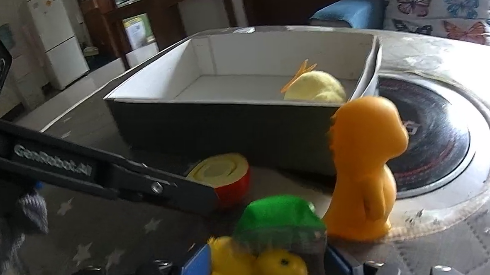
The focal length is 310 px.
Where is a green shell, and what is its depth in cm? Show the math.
Position in the image: (281, 219)
Edges: (236, 224), (323, 223)
Apparent span = √((323 − 236)² + (224 − 223)²) = 87 px
Actual span ≈ 4.7 cm
Depth = focal length × actual span / apparent span = 310 × 4.7 / 87 = 16.7 cm
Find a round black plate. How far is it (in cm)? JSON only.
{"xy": [442, 144], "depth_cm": 26.9}
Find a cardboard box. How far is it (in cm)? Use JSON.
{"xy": [226, 128], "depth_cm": 26.8}
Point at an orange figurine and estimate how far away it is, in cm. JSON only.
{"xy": [367, 173], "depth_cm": 17.1}
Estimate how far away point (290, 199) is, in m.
0.165
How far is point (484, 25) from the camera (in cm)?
109.9
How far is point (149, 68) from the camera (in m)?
0.374
